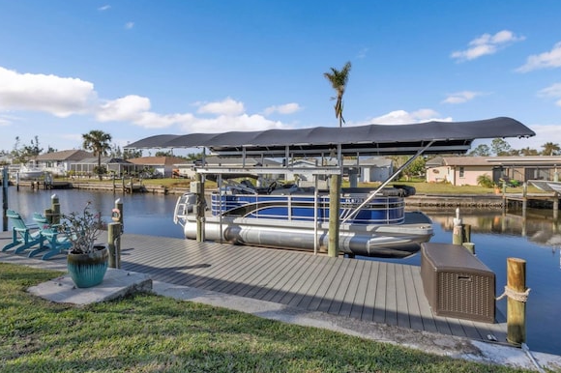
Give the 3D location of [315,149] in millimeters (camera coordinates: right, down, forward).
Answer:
(1118, -1166, 10129)

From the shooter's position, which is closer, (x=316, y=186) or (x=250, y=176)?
(x=316, y=186)

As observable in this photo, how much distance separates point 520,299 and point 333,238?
429 centimetres

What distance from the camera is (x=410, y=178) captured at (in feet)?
154

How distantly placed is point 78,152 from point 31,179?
21093 millimetres

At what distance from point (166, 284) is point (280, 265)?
8.14 ft

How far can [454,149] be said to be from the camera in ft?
26.4

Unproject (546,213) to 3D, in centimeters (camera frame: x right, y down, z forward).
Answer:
(1856, 186, 2199)

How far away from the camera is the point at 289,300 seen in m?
4.83

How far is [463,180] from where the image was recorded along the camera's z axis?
35.3m

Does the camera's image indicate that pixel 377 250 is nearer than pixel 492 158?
Yes

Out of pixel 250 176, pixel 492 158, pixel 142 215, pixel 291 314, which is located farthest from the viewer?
pixel 492 158

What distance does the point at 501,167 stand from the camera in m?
35.0

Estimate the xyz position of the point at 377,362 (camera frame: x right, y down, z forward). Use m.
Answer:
(0.83, 1.50, 2.69)

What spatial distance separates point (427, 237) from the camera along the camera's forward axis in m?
8.04

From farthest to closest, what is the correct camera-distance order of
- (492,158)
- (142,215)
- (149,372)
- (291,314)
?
(492,158) > (142,215) > (291,314) > (149,372)

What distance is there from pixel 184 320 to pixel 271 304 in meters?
1.19

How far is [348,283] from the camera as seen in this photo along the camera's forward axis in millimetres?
5575

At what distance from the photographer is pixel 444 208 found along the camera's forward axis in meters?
25.1

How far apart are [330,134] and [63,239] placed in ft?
22.3

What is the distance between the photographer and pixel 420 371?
8.45 ft

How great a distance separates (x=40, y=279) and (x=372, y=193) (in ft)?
22.8

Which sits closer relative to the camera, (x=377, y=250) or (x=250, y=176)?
(x=377, y=250)
